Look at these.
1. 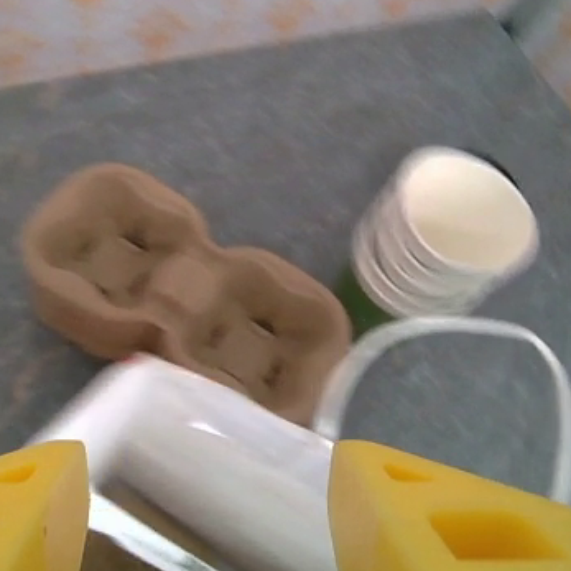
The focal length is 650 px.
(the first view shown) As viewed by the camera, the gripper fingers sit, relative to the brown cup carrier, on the right.
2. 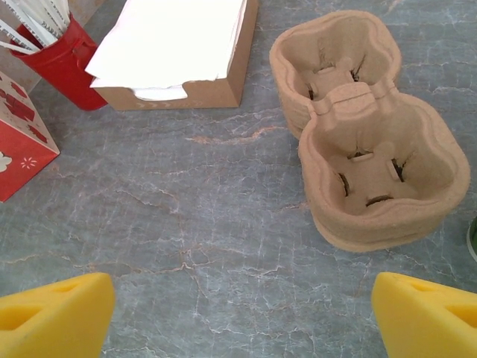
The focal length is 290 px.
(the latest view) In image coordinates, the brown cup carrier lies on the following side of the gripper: right.
